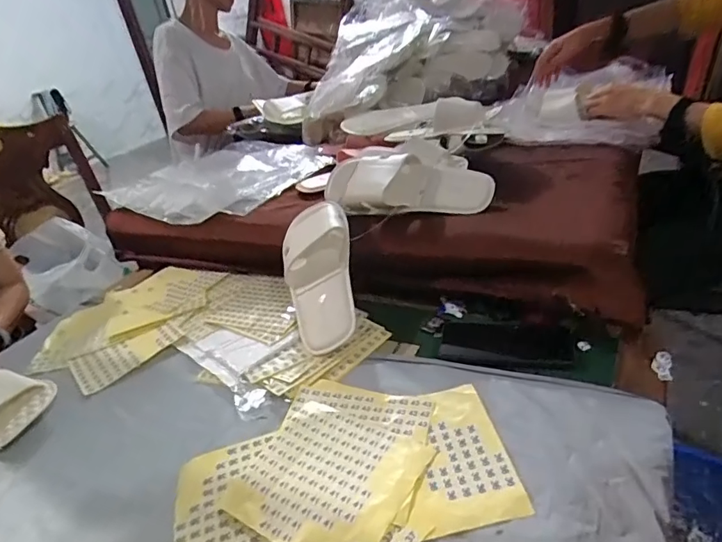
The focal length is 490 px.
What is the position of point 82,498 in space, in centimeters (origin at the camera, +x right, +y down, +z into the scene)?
(-31.0, 25.2, 54.4)

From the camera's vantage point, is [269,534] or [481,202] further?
[481,202]

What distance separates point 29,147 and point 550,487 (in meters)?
1.499

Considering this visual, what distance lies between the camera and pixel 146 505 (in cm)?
52.1

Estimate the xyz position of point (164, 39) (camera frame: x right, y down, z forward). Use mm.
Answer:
(-554, -651, 1377)

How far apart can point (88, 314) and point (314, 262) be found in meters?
0.451

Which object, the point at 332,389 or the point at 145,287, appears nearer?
the point at 332,389

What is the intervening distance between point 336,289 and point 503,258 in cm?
24.0

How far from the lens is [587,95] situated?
40.46 inches

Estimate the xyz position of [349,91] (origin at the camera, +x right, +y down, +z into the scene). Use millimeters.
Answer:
(-26, -422, 1150)

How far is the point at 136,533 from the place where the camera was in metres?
0.491

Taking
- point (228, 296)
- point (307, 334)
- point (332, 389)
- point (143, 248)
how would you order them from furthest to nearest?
point (143, 248) → point (228, 296) → point (307, 334) → point (332, 389)

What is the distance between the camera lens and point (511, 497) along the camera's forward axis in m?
0.449

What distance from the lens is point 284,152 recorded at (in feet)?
3.560

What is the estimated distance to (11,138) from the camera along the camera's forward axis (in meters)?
1.308

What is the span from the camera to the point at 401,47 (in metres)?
1.284

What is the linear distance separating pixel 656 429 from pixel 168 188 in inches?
39.07

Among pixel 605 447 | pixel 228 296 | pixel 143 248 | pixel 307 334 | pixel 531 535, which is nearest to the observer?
pixel 531 535

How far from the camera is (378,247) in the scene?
0.718 metres

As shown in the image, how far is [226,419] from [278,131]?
88.1cm

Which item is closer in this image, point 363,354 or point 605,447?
point 605,447

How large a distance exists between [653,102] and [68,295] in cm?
137.8

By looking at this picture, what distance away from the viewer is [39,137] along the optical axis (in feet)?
4.420
